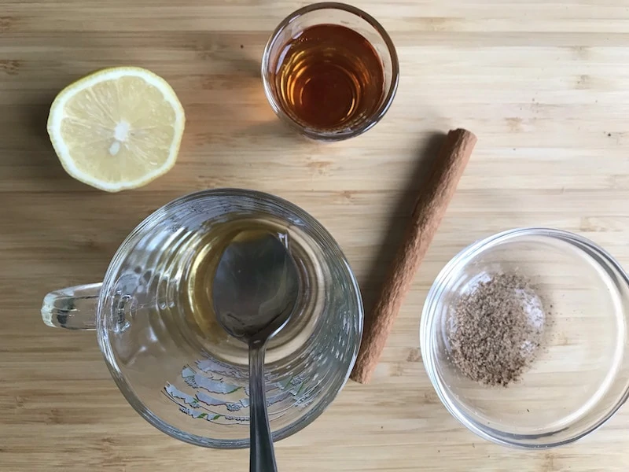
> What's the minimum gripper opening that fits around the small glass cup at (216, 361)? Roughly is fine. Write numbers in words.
eighty-eight millimetres
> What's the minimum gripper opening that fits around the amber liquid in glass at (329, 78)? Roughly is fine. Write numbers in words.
forty-one millimetres
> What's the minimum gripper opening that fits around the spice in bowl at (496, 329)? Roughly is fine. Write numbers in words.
forty-six millimetres
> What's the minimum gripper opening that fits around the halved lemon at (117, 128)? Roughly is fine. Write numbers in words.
fifty-one millimetres
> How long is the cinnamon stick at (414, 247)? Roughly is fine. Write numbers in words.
one hundred four millimetres
